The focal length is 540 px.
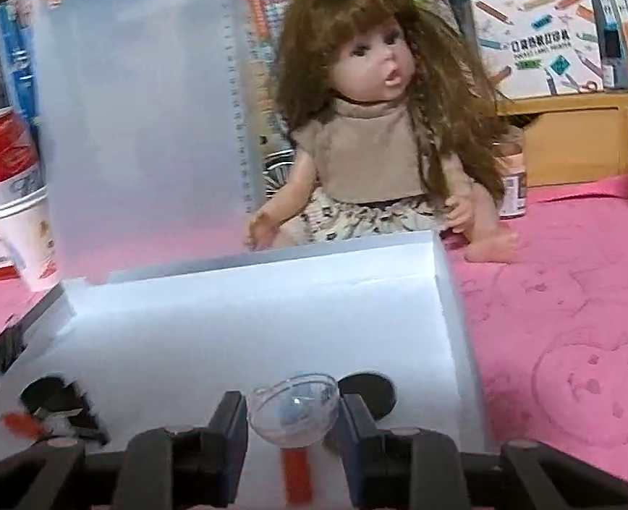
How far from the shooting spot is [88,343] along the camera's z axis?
36.0 centimetres

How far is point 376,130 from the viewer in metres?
0.397

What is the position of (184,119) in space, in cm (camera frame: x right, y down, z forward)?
(-11.1, -11.8, 44.8)

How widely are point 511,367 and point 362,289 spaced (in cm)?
12.4

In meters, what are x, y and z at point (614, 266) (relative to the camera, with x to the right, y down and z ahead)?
(0.208, 0.006, 0.333)

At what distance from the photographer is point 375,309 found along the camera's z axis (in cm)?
33.5

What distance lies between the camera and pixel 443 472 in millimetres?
78

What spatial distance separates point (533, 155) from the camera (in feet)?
1.494

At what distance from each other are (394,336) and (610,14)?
0.369 metres

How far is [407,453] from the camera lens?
94mm

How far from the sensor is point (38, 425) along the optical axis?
268 mm

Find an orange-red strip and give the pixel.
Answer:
[298, 474]

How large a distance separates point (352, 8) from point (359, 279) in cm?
18.9

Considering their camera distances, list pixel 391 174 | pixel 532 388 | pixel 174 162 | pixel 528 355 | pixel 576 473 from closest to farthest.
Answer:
pixel 576 473
pixel 532 388
pixel 528 355
pixel 391 174
pixel 174 162

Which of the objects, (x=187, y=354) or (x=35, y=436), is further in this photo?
(x=187, y=354)

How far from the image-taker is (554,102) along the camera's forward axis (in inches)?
17.04

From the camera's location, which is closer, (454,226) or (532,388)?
(532,388)

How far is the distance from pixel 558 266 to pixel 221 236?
268 millimetres
